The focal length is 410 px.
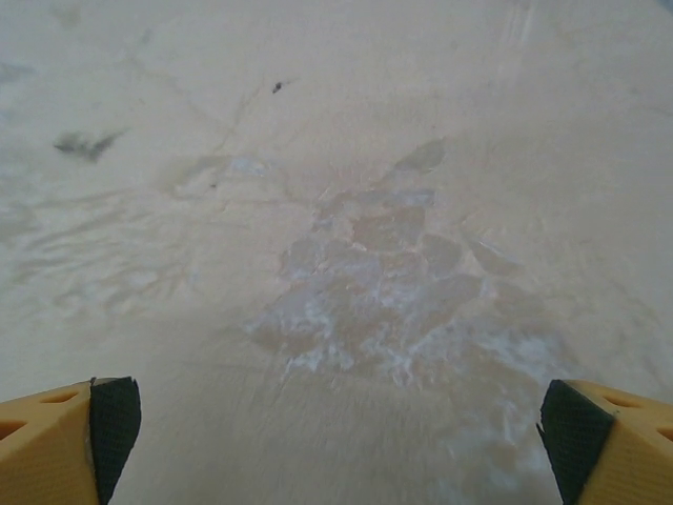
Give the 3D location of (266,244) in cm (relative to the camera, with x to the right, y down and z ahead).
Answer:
(-2.8, -0.3, 16.1)

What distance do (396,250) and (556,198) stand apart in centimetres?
6.9

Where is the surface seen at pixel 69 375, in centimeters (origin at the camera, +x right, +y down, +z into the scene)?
(-9.1, 4.2, 13.8)

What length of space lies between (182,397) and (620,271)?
0.16 meters

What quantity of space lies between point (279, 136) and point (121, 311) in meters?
0.10

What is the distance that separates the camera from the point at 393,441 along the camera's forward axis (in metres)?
0.12

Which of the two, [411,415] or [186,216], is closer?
[411,415]

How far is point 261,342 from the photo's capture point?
0.460 feet

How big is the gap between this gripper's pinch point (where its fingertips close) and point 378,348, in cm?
4.4

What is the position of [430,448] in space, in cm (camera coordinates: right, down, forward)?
(2.7, 5.8, 11.9)

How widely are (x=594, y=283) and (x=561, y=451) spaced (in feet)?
0.26

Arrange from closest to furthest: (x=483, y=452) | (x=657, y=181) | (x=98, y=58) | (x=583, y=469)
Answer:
(x=583, y=469)
(x=483, y=452)
(x=657, y=181)
(x=98, y=58)

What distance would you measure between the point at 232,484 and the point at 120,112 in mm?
187

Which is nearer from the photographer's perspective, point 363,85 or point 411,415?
point 411,415

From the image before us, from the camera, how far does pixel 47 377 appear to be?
138 millimetres

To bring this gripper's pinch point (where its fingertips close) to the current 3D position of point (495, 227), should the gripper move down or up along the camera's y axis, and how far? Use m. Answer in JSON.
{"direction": "up", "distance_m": 0.045}

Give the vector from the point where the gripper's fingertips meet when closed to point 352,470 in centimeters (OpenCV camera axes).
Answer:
(0.3, 2.8, 2.4)

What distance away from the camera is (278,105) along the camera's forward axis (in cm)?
20.5

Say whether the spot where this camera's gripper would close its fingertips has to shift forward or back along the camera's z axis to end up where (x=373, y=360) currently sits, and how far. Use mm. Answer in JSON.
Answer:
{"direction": "forward", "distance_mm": 41}

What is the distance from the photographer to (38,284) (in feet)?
0.52

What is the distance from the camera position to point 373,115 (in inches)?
7.75

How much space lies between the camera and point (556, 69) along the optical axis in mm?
207

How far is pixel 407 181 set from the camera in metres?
0.17

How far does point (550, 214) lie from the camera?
0.16m

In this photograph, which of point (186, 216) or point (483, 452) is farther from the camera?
point (186, 216)

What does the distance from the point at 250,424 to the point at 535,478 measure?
0.275 feet

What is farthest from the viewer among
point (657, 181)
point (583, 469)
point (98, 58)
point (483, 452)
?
point (98, 58)
